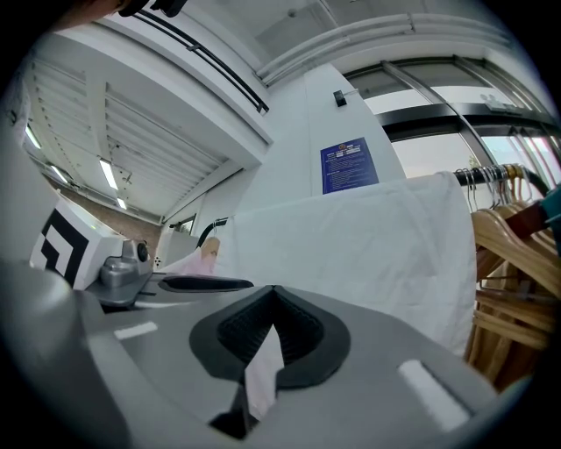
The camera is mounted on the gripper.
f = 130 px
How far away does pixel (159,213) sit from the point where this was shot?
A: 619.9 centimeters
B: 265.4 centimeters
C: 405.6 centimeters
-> C
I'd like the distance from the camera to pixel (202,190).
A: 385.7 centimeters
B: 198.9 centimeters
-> B
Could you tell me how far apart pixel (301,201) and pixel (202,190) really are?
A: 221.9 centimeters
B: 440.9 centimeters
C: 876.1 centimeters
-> A
